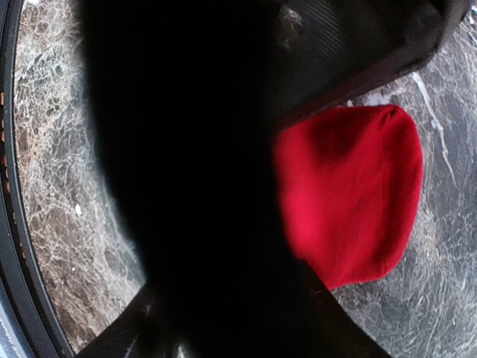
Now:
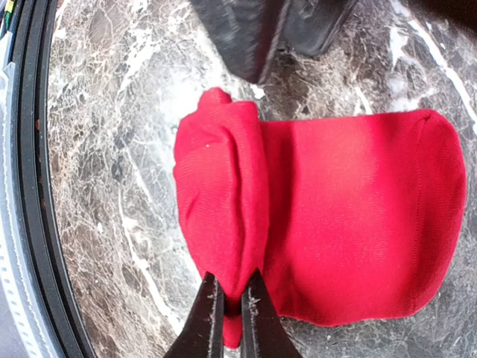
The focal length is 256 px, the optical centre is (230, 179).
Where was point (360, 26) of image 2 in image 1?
moved
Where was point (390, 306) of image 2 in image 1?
[365, 270]
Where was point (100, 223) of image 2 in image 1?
[78, 204]
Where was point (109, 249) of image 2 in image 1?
[89, 232]
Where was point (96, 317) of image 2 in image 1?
[73, 308]
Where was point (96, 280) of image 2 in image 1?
[73, 267]
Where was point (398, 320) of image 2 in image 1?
[372, 282]
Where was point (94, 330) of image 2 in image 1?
[70, 324]
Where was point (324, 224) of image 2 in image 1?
[314, 197]
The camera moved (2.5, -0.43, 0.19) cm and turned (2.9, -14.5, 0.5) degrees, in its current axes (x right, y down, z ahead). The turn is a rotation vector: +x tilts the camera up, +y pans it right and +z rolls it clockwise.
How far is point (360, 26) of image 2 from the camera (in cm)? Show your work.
Same point in image 1: it moved, so can't triangulate
Depth ≈ 8.7 cm
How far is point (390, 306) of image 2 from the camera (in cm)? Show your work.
Same point in image 1: (365, 270)
Lens distortion: too large to triangulate
Depth ≈ 7.9 cm
